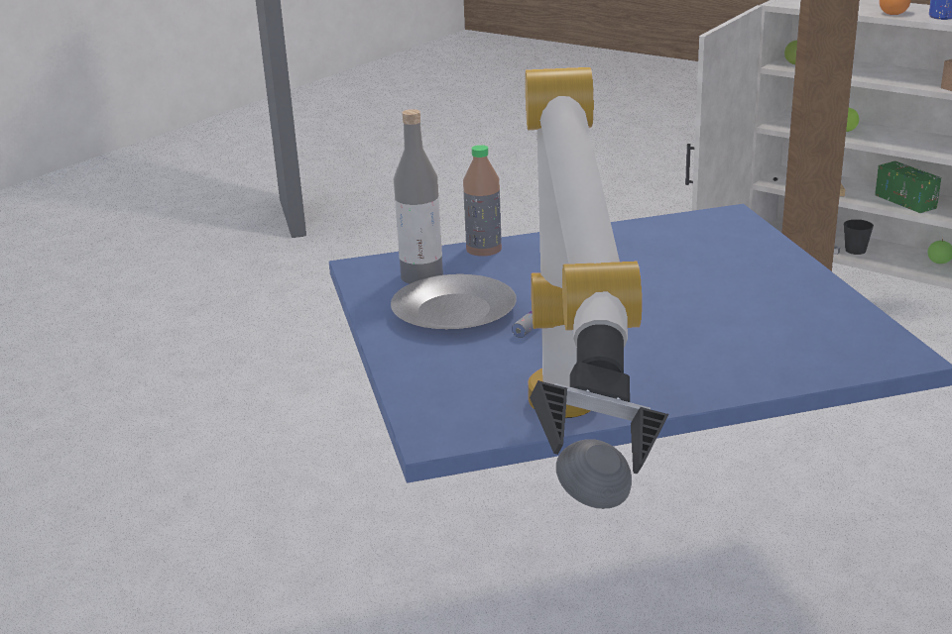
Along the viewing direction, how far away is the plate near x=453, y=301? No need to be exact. Around 2.0 metres.
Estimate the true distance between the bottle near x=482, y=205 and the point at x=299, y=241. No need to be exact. Around 1.8 metres.
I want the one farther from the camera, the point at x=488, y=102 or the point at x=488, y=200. The point at x=488, y=102.
